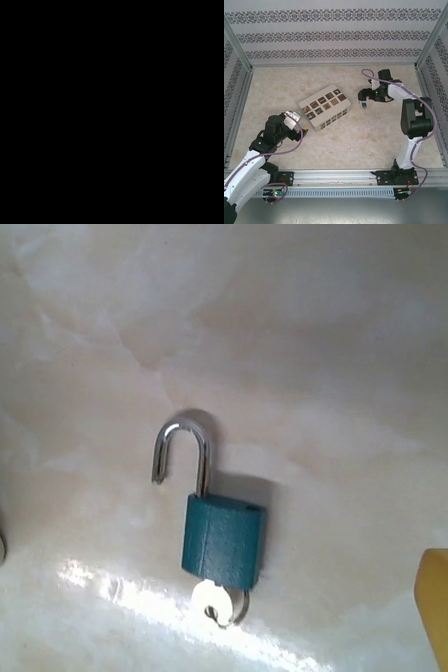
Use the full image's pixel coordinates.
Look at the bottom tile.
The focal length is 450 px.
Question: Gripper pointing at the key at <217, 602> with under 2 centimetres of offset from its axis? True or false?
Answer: False.

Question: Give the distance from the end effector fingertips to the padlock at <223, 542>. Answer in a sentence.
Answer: Measured from the fingertips, the padlock at <223, 542> is 4.2 centimetres away.

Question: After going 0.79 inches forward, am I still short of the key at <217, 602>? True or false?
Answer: True.

